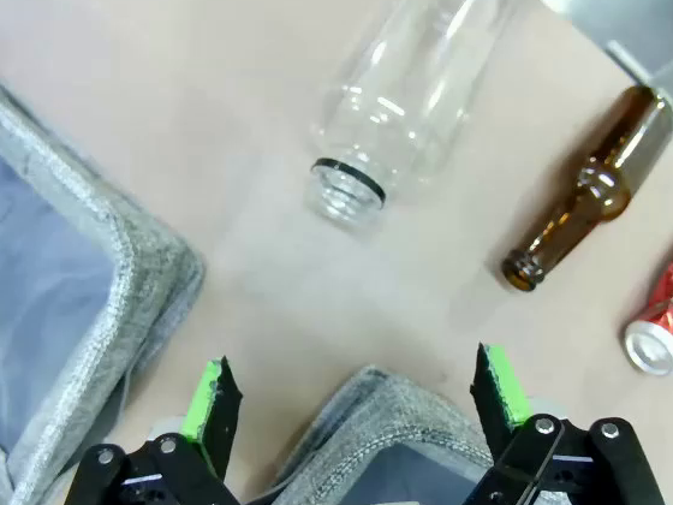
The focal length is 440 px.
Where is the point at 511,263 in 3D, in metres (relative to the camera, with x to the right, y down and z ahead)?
(0.103, 0.006, 0.244)

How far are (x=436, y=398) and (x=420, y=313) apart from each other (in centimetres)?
5.3

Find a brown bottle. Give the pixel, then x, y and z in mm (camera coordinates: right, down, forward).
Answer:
(588, 192), at (155, -37, 238)

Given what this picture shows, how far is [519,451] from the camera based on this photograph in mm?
84

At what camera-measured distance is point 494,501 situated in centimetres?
6.9

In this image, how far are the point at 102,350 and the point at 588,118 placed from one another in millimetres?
351

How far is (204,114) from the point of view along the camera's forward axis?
258mm

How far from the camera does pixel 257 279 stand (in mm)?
250

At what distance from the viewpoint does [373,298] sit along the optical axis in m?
0.26

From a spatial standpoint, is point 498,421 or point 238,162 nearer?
point 498,421

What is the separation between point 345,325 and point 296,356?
0.03 metres

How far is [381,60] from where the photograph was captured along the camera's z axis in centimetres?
21.7

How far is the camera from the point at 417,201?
0.27 meters

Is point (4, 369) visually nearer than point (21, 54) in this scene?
Yes

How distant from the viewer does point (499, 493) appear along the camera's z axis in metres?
0.07

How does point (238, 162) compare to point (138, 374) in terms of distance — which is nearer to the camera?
point (138, 374)

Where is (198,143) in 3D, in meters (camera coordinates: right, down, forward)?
(-0.084, -0.067, 0.255)

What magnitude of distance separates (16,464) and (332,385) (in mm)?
214
